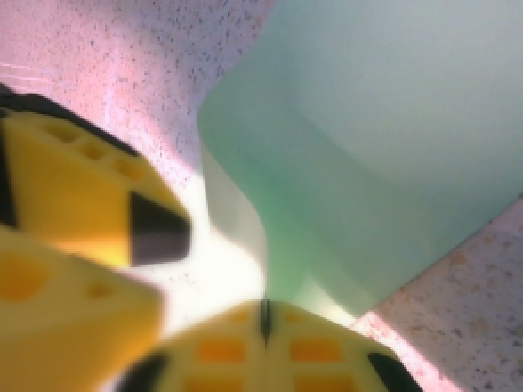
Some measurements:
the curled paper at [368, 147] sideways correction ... Right by 3.0 cm.
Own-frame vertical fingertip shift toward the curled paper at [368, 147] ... Up.
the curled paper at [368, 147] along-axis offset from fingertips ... 2.4 cm.
